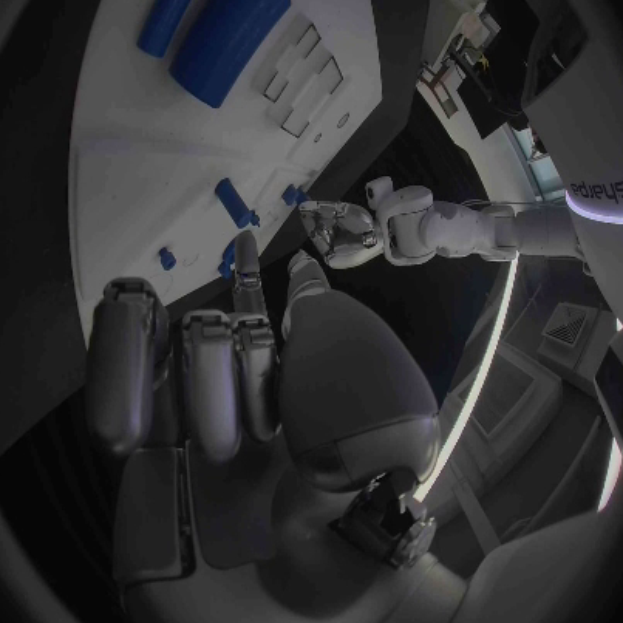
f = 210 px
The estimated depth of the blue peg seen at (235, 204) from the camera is 17.9 cm.
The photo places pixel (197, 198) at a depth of 16.8 cm.
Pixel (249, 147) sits 18.2 cm from the camera.
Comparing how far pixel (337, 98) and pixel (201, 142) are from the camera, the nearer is pixel (201, 142).
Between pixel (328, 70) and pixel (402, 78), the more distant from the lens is pixel (402, 78).
